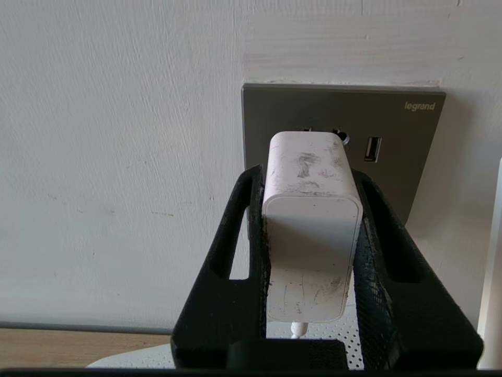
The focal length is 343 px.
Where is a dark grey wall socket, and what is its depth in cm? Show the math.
Location: (401, 135)
Edges: (242, 100), (427, 157)
Size in pixels = √((427 - 242)² + (157 - 100)²) = 194 px
True size ≈ 9.1 cm
Distance = focal length · true size / size in pixels = 343 · 9.1 / 194 = 16.1 cm
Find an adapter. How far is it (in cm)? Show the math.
Location: (312, 220)
Edges: (265, 228), (359, 228)
Size in pixels = 359 - 265 = 94 px
True size ≈ 2.7 cm
Distance = focal length · true size / size in pixels = 343 · 2.7 / 94 = 9.9 cm
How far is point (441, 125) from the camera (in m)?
0.160
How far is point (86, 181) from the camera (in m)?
0.190
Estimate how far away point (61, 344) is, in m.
0.253
